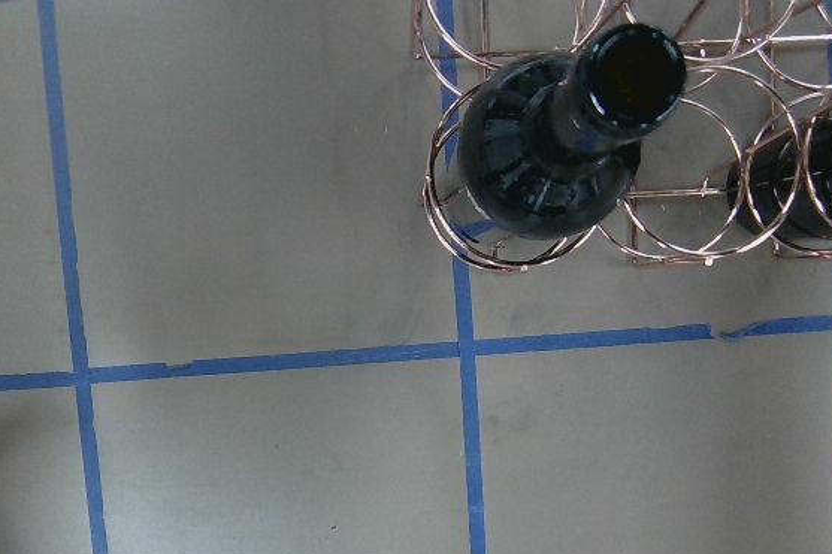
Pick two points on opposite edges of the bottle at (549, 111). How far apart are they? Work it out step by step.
Real size ≈ 6.5 cm
Edges: (490, 77), (638, 162)
Apparent size = √((638 − 490)² + (162 − 77)²) = 171 px
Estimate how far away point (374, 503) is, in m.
0.445
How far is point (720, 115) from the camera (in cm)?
42.2
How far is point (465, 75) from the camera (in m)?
0.420
